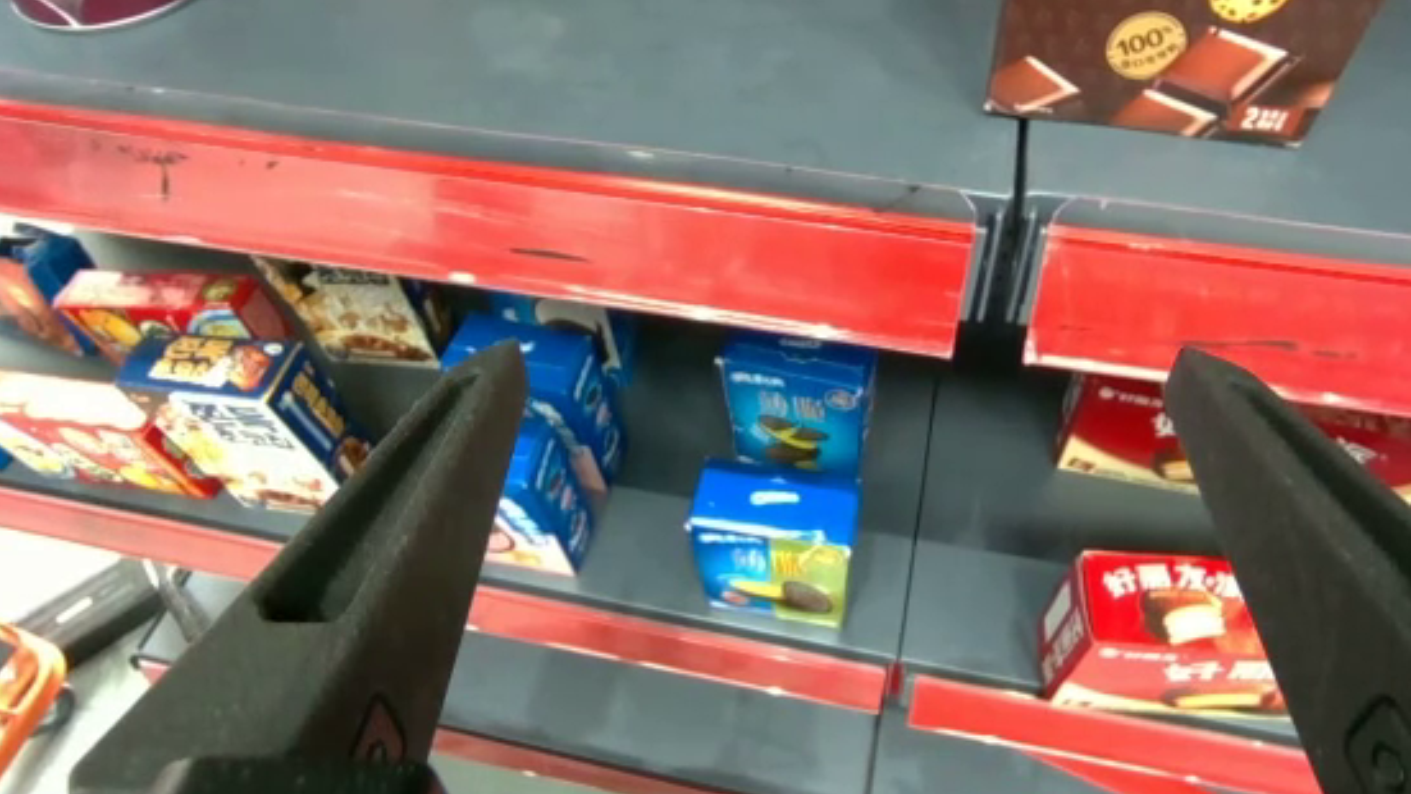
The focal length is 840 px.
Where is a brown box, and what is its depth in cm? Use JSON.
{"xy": [1181, 29], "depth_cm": 21.0}
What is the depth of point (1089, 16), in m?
0.213
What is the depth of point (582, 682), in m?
0.831
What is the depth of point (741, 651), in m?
0.591
